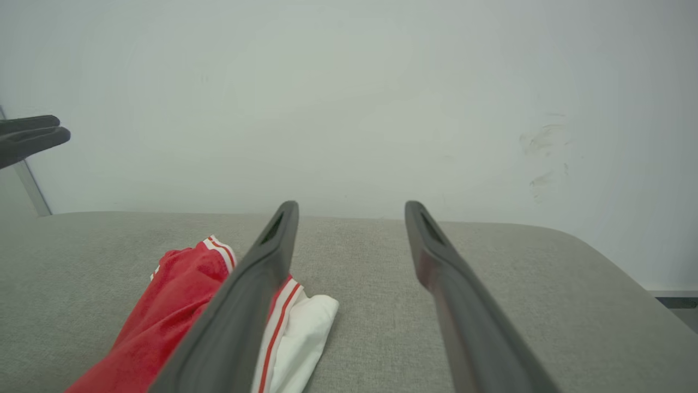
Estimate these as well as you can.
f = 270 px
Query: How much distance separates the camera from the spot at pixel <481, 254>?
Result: 37.0 centimeters
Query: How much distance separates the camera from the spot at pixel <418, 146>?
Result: 59.0 centimeters
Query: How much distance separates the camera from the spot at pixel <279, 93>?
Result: 58.2 centimeters
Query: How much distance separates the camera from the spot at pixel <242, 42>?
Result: 55.4 centimeters
